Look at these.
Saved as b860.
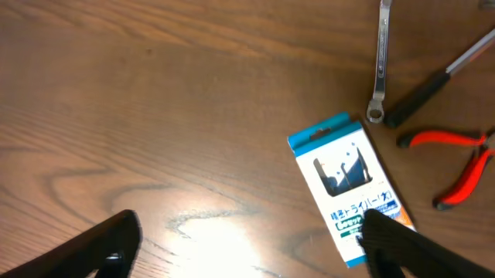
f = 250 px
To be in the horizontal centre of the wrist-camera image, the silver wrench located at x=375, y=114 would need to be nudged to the left.
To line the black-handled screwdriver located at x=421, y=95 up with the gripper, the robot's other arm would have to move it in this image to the left.
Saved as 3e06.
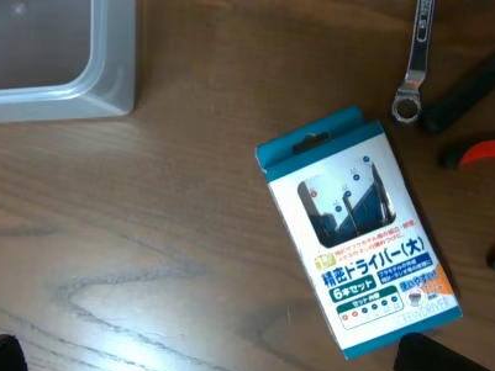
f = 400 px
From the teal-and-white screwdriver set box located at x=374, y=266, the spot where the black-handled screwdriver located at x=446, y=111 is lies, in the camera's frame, 48mm to the right, 97mm up and 5mm forward.
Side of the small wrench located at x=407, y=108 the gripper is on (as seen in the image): left
